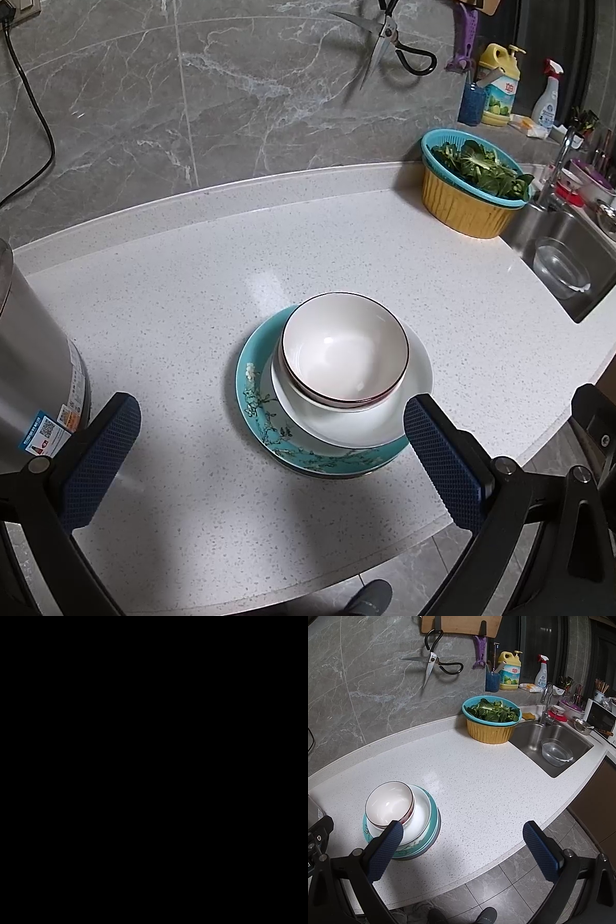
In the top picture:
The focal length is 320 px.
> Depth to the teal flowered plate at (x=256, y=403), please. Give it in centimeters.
32.4 cm
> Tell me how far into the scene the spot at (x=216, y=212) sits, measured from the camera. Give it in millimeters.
579 mm
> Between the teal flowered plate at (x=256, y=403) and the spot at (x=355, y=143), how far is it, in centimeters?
54.4 cm
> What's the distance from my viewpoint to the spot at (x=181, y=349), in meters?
0.396 m
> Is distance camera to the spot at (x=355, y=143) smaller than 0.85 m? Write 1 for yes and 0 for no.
1
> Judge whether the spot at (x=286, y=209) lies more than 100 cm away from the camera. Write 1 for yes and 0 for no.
0
